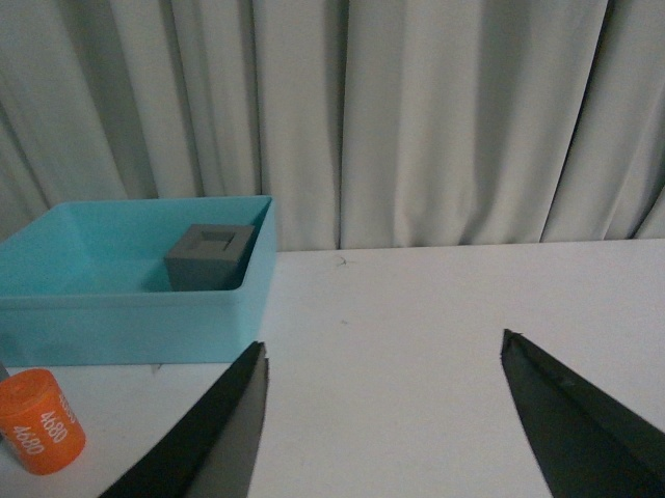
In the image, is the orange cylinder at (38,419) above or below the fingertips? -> below
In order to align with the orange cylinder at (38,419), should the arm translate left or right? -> left
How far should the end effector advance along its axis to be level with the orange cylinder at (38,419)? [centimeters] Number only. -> 13.6
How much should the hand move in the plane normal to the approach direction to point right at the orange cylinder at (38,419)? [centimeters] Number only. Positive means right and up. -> (-23.9, -20.3)
